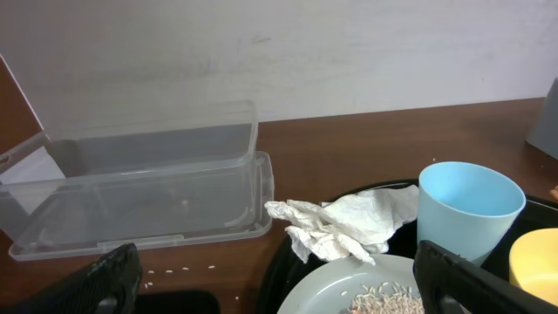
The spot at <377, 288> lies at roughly 25.1 cm from the camera.
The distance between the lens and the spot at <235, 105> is 60.1 cm.
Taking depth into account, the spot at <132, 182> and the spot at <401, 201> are 28.6 cm apart.
